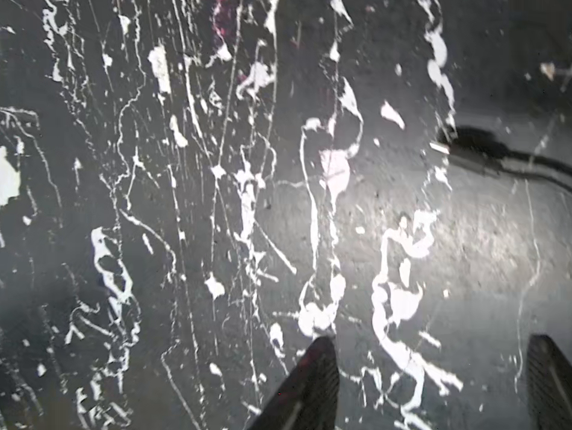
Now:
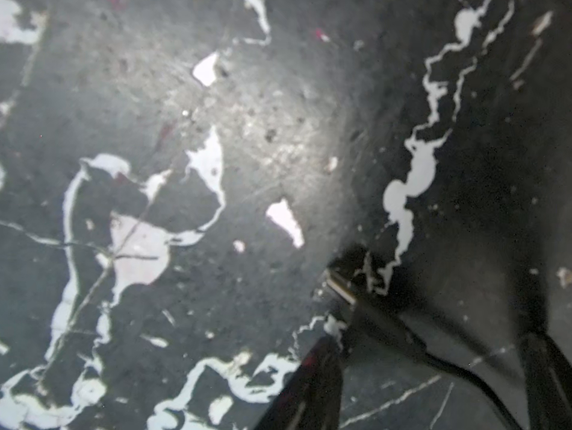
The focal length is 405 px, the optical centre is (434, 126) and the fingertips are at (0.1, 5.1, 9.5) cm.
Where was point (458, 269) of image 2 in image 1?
[486, 98]
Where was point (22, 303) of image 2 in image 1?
[297, 233]
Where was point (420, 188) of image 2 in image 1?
[443, 58]
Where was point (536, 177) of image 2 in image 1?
[495, 18]
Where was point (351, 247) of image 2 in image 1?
[427, 113]
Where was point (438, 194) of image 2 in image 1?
[453, 57]
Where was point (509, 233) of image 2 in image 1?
[500, 59]
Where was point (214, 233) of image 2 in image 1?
[364, 140]
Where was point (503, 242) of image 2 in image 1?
[500, 67]
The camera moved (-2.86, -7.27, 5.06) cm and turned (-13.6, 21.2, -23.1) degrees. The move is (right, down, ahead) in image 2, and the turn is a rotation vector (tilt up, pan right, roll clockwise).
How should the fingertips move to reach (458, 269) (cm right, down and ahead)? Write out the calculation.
In image 1: (486, 98)
Lens distortion: small
Without the rotation = (486, 98) rotated by (13.6, -21.2, 23.1) degrees = (364, -9)
Shift in y = -9 − 269 = -278 px
Pixels from centre = -9 − 126 = -135 px
Depth = (focal length × move down − pixels from centre × move ahead) ÷ shift = (405 × (-7.27) − (-135) × 5.06) ÷ (-278) = (-2944.35 − (-683.1)) ÷ (-278) = -2261.25 ÷ (-278) = 8.1 cm
Right of the camera ≈ 0.5 cm
Down from the camera ≈ 2.7 cm
From the fingertips = (right, down, depth) − fingertips = (0.5, 2.7, 8.1) − (0.1, 5.1, 9.5) = (0.4, -2.4, -1.4) cm
Between the fingers? no
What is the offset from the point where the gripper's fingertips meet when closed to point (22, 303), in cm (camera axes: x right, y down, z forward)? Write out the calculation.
In image 1: (297, 233)
Lens distortion: small
Without the rotation = (297, 233) rotated by (13.6, -21.2, 23.1) degrees = (84, 39)
Shift in y = 39 − 303 = -264 px
Pixels from centre = 39 − 126 = -87 px
Depth = (focal length × move down − pixels from centre × move ahead) ÷ shift = (405 × (-7.27) − (-87) × 5.06) ÷ (-264) = (-2944.35 − (-440.22)) ÷ (-264) = -2504.13 ÷ (-264) = 9.5 cm
Right of the camera ≈ -9.7 cm
Down from the camera ≈ 3.9 cm
From the fingertips = (right, down, depth) − fingertips = (-9.7, 3.9, 9.5) − (0.1, 5.1, 9.5) = (-9.8, -1.2, 0.0) cm
Between the fingers? no
